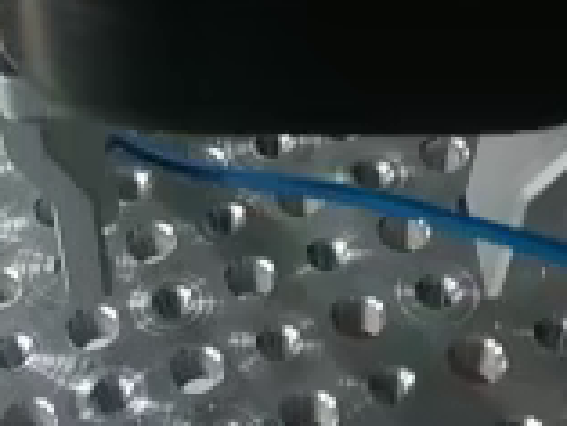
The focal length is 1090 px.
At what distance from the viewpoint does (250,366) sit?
178 millimetres

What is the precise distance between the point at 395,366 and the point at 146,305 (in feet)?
0.143

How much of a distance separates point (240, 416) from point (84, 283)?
0.106ft

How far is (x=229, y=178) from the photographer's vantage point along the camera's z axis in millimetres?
202

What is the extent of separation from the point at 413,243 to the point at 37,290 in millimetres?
66

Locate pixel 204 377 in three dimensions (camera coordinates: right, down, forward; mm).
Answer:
(-13, 27, 177)

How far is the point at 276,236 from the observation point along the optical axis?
0.194 m

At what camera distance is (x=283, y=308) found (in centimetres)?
18.4

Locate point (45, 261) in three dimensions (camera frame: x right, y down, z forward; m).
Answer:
(-0.043, 0.009, 0.194)

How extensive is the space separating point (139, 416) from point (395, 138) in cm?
7.2

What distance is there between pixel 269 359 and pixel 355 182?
4.0 cm

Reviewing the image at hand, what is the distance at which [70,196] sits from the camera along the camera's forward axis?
0.149 metres

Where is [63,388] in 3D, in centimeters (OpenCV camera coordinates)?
(-3.6, 2.9, 17.7)

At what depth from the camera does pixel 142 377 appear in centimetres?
17.7

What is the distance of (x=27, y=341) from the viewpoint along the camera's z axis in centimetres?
18.3

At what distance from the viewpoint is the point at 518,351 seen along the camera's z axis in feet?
0.580

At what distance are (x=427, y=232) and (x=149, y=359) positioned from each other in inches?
2.09

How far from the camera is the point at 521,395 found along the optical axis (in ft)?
0.565
